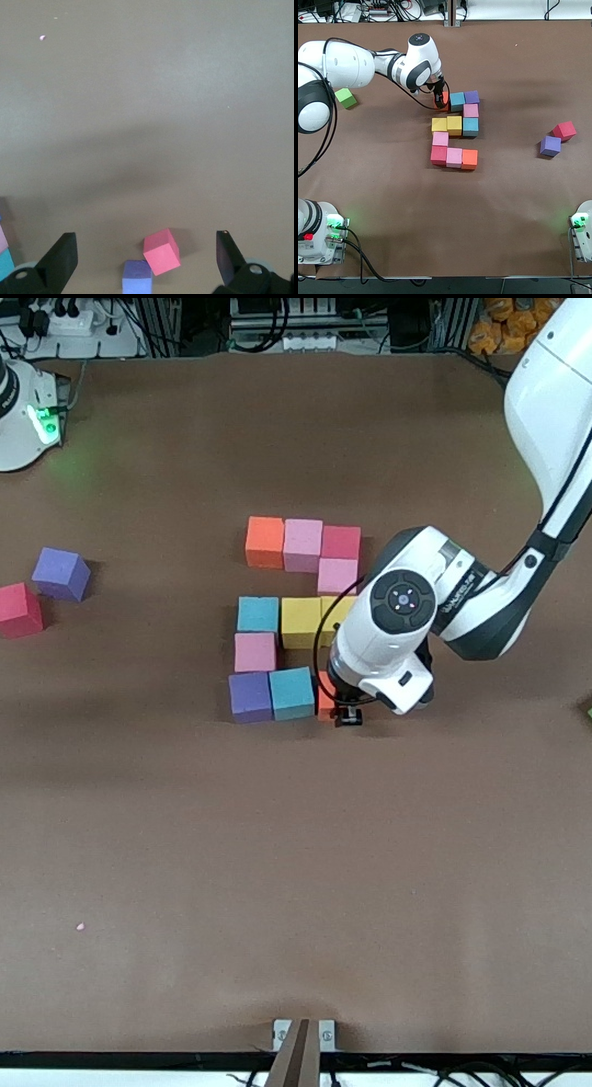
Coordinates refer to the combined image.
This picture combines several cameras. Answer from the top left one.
Measured from the camera, the purple cube at column 137, row 276 is 50.8 centimeters away.
The depth at the loose red cube at column 161, row 250 is 48.4 centimeters.
In camera coordinates, point column 159, row 174 has a depth of 51.3 centimeters.
